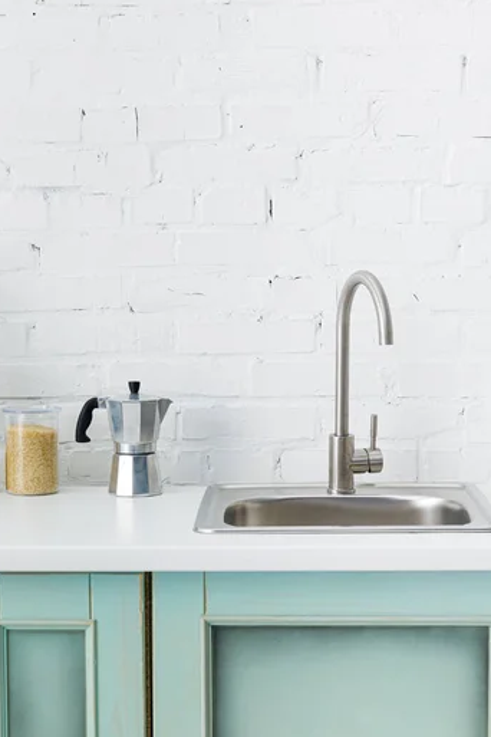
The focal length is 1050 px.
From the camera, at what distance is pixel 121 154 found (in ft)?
7.01

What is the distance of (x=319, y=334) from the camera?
7.06 feet

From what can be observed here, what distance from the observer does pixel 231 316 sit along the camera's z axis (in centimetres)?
215

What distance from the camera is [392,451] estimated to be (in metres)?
2.16

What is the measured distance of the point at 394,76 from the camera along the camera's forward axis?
2.11 metres

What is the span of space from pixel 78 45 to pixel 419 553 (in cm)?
123

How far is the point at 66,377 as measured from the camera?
2.17m

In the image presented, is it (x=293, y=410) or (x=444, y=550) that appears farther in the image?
(x=293, y=410)

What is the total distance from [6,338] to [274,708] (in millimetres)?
957

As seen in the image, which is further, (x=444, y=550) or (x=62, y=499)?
(x=62, y=499)

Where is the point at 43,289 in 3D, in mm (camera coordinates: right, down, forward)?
(-413, -162, 2161)

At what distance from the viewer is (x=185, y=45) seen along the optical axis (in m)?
2.12

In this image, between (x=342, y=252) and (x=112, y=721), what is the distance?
101 cm

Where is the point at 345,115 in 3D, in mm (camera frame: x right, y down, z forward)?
(201, -509, 2117)

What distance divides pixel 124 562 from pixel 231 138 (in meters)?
0.93

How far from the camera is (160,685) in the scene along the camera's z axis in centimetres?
162

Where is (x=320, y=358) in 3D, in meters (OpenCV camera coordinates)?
(0.15, -0.02, 2.15)

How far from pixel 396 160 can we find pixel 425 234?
161mm

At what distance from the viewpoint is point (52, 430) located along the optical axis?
2.04m

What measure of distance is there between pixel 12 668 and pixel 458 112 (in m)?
1.34
